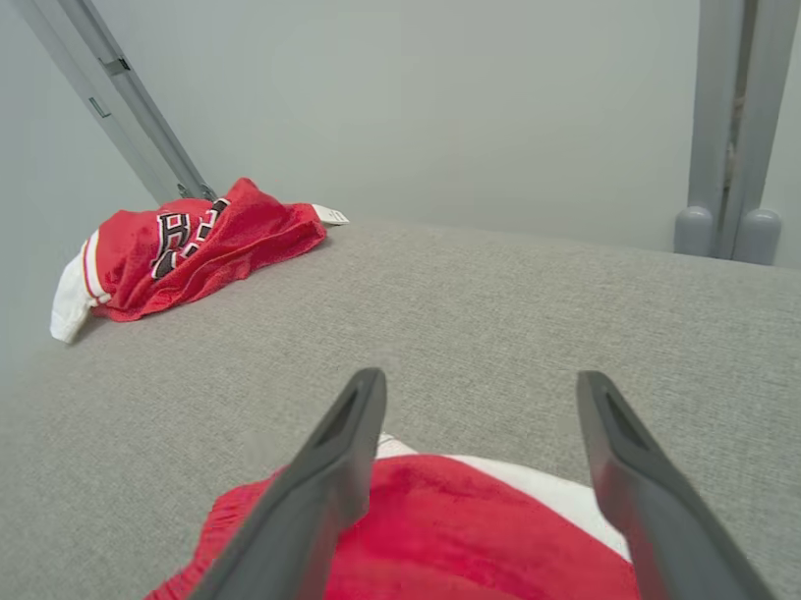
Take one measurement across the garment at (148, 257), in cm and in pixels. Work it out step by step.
Actual span ≈ 23.3 cm
Edges: (57, 288), (311, 204)
Span in pixels = √((311 − 57)² + (288 − 204)²) = 268 px
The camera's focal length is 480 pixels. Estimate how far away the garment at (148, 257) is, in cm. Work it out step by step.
Distance = focal length × actual span / span in pixels = 480 × 23.3 / 268 = 41.7 cm
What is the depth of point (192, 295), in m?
0.414
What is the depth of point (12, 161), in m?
0.735
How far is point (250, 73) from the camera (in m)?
0.748
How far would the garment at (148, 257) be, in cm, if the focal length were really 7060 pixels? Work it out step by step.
Distance = focal length × actual span / span in pixels = 7060 × 23.3 / 268 = 613.8 cm
